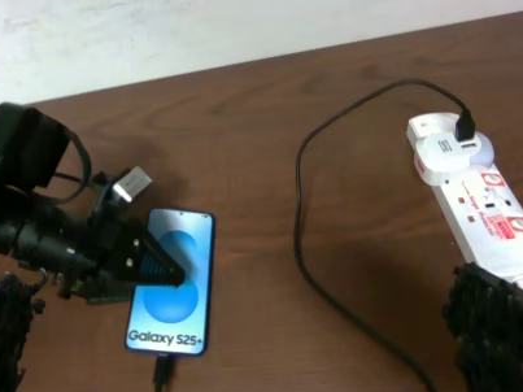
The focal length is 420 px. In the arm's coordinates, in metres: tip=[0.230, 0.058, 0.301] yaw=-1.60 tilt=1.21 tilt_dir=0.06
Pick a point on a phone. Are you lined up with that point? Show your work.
Phone: at (170, 309)
Going straight down, the gripper lands: below the picture
Offset right in the picture: about -0.129 m
Offset up in the picture: about 0.145 m
Picture right, in the arm's axes = (cos(yaw), sin(yaw)) = (cos(-1.60), sin(-1.60)) = (-0.029, -1.000)
Picture up, in the arm's axes = (-sin(yaw), cos(yaw)) = (1.000, -0.029)
Move = offset right * picture right + offset up * picture up = -0.129 * (-0.029, -1.000) + 0.145 * (1.000, -0.029) = (0.149, 0.125) m
Target = tip + move = (0.230, 0.058) + (0.149, 0.125) = (0.379, 0.183) m
Distance to move = sqrt(0.149^2 + 0.125^2) = 0.194 m
Lined up (within 0.02 m)? 0.194 >= 0.02, so no
